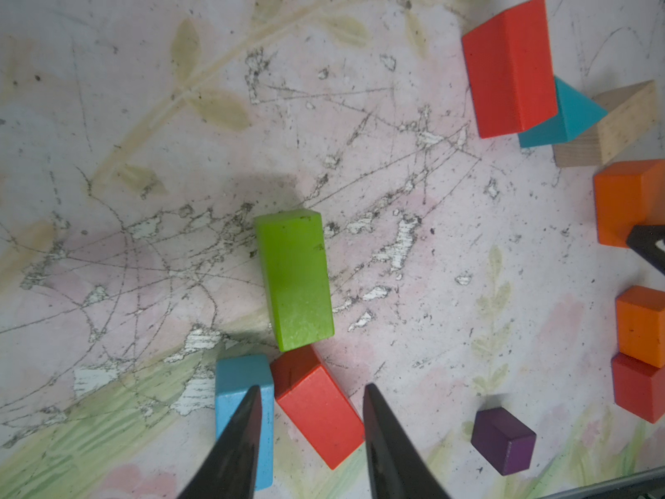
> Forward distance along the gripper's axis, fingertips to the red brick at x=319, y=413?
3.4 centimeters
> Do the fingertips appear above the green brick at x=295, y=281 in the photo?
no
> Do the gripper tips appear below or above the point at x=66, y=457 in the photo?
above
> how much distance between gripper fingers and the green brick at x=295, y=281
5.2 centimeters
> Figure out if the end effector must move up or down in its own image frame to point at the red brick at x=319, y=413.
down
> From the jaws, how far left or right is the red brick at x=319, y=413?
0.3 centimeters right
